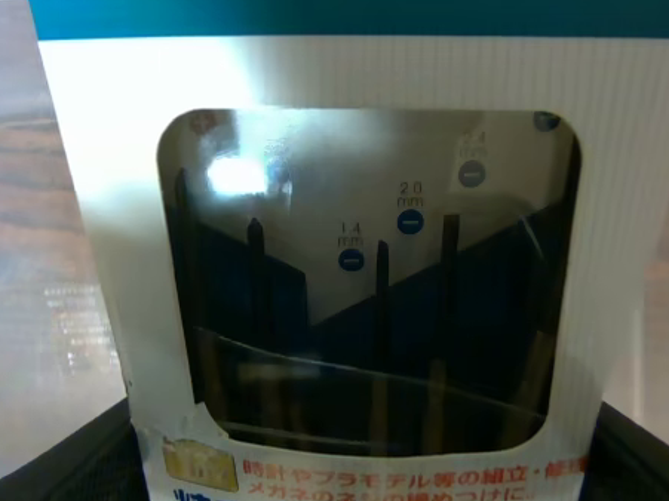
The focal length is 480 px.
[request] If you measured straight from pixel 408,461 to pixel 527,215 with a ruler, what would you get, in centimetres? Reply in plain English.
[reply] From pixel 408,461 to pixel 527,215 it is 3.8 centimetres.
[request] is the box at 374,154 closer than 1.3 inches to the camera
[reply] Nope.
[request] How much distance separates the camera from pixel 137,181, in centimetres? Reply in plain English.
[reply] From where the picture was taken, pixel 137,181 is about 6.3 centimetres away.
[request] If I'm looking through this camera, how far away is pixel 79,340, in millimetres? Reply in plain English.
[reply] Pixel 79,340 sits 188 millimetres from the camera.
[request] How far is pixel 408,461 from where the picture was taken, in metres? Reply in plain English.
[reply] The depth of pixel 408,461 is 0.069 metres.
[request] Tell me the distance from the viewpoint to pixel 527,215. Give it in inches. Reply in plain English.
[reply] Pixel 527,215 has a depth from the camera of 2.4 inches.
